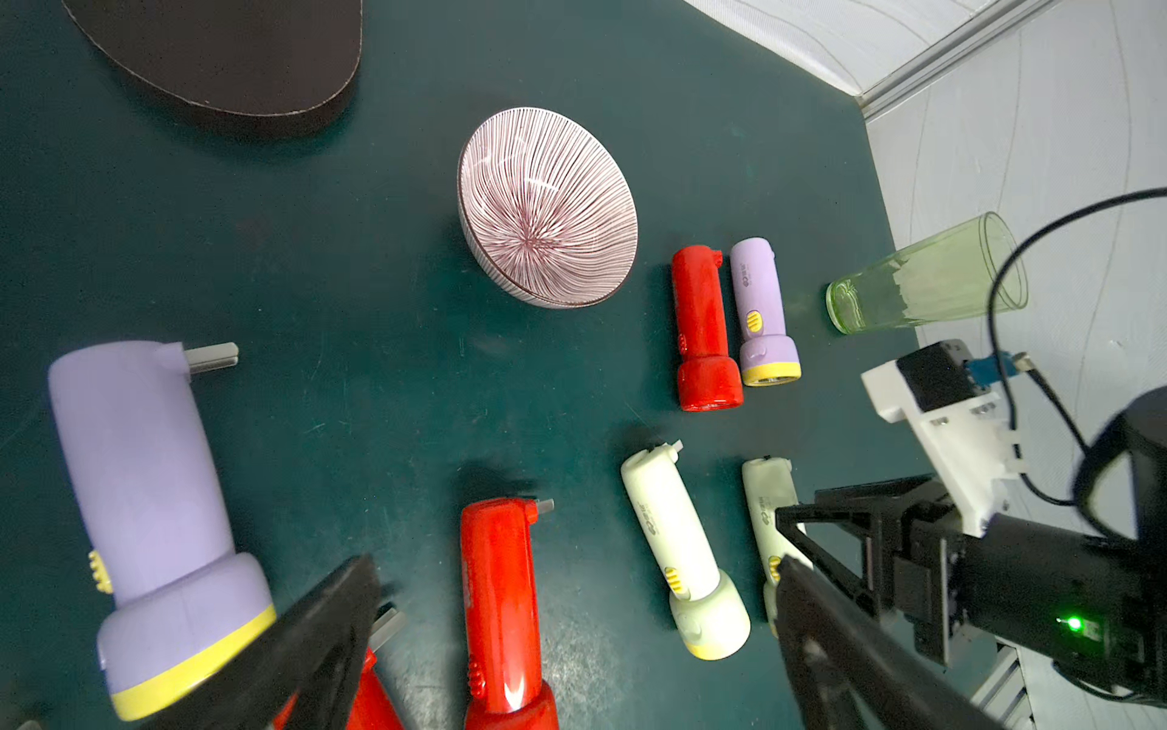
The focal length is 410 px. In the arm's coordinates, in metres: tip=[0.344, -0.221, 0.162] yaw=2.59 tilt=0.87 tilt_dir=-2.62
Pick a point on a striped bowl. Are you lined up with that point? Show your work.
Striped bowl: at (544, 199)
Going straight down, the gripper lands at: (441, 519)
Offset right in the picture ≈ 0.046 m
Offset up in the picture ≈ 0.186 m
Picture right, in the arm's axes = (cos(yaw), sin(yaw)) = (cos(2.59), sin(2.59)) = (-0.852, 0.524)
Picture up, in the arm's axes = (-sin(yaw), cos(yaw)) = (-0.524, -0.852)
Move = offset right × picture right + offset up × picture up = 0.046 × (-0.852, 0.524) + 0.186 × (-0.524, -0.852) = (-0.137, -0.134) m
New position = tip + move = (0.344, -0.221) + (-0.137, -0.134) = (0.207, -0.355) m
Length of the move = √((-0.137)² + (-0.134)²) = 0.192 m
Lined up (within 0.02 m)? 0.192 ≥ 0.02, so no
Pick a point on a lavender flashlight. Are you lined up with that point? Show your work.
Lavender flashlight: at (772, 366)
Going straight down, the gripper lands at: (441, 519)
Offset right in the picture ≈ 0.244 m
Offset up in the picture ≈ 0.098 m
Picture right, in the arm's axes = (cos(yaw), sin(yaw)) = (cos(2.59), sin(2.59)) = (-0.852, 0.524)
Picture up, in the arm's axes = (-sin(yaw), cos(yaw)) = (-0.524, -0.852)
Move = offset right × picture right + offset up × picture up = 0.244 × (-0.852, 0.524) + 0.098 × (-0.524, -0.852) = (-0.259, 0.044) m
New position = tip + move = (0.344, -0.221) + (-0.259, 0.044) = (0.085, -0.177) m
Length of the move = √((-0.259)² + 0.044²) = 0.263 m
Lined up (within 0.02 m)? 0.263 ≥ 0.02, so no
